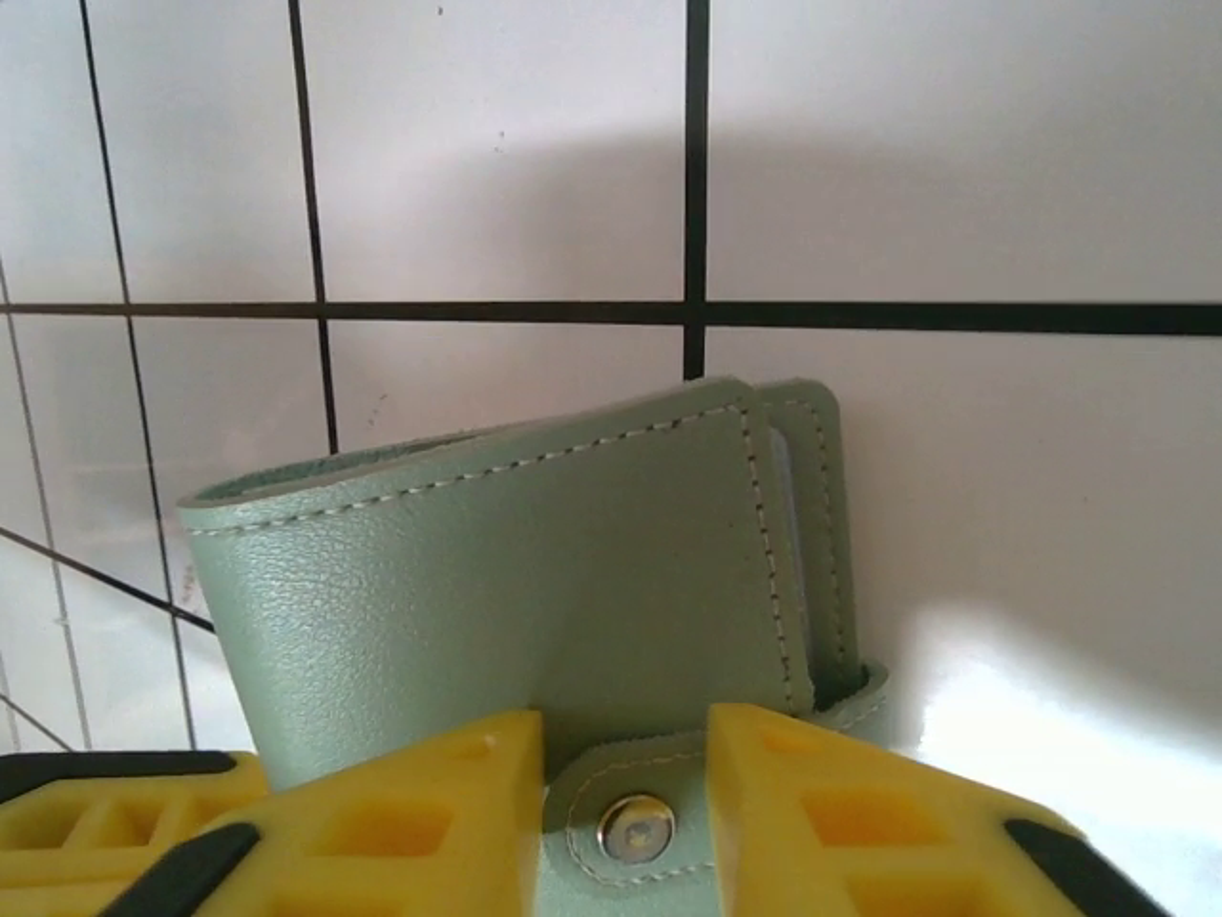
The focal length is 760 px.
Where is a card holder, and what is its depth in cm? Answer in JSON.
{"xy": [495, 574], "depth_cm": 8.8}
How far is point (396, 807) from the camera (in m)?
0.070
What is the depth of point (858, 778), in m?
0.070
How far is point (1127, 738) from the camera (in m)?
0.097
